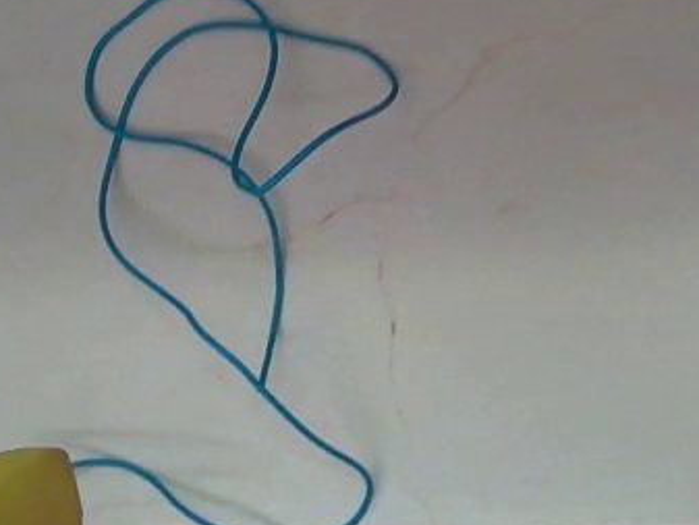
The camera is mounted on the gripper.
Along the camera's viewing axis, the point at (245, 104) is 22 centimeters out.
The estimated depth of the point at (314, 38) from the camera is 21 centimeters.
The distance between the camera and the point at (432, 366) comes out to 22 centimeters.
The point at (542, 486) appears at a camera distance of 22 centimeters.
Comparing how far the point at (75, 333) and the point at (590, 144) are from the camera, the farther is the point at (75, 333).
